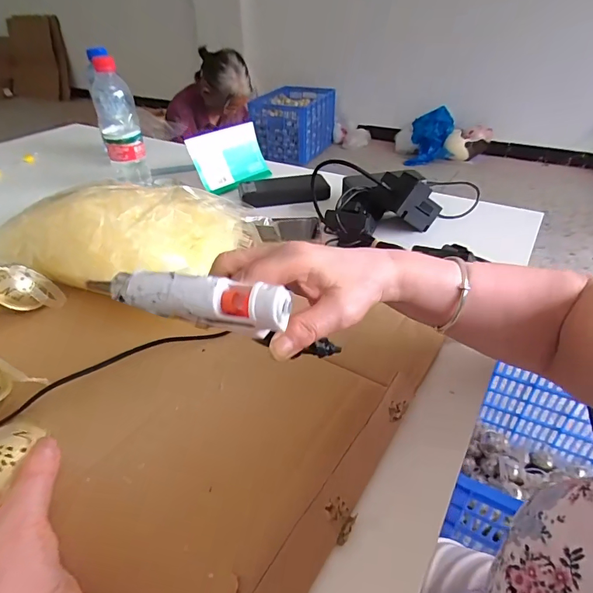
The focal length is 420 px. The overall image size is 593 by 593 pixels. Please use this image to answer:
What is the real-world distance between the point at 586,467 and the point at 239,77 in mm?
1641

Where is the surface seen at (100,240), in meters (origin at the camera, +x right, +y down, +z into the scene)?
(-0.218, -0.062, 0.460)

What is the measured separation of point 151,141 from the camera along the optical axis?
1.02 meters

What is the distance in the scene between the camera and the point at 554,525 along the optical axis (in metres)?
0.22

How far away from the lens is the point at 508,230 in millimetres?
653

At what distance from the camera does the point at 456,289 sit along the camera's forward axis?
1.048 ft

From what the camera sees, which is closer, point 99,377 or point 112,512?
point 112,512

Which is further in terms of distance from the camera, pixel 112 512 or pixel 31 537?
pixel 112 512

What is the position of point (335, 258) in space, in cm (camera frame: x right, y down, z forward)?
(2.6, -2.6, 28.2)

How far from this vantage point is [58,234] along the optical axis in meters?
0.48

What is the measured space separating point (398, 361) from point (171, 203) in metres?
0.32

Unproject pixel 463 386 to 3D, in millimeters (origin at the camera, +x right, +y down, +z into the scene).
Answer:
(153, 83, 382)

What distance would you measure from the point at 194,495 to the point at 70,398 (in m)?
0.16

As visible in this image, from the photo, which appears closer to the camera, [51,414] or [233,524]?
[233,524]

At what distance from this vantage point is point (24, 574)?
205mm

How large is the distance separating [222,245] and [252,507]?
0.31 m

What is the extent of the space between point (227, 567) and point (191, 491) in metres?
0.06

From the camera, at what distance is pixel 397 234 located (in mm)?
634

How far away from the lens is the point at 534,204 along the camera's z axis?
2364mm

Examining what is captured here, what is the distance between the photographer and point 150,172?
812mm

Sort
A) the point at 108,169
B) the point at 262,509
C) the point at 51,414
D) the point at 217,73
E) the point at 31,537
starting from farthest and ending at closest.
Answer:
the point at 217,73 → the point at 108,169 → the point at 51,414 → the point at 262,509 → the point at 31,537

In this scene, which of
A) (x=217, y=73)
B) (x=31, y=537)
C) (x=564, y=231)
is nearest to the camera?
(x=31, y=537)
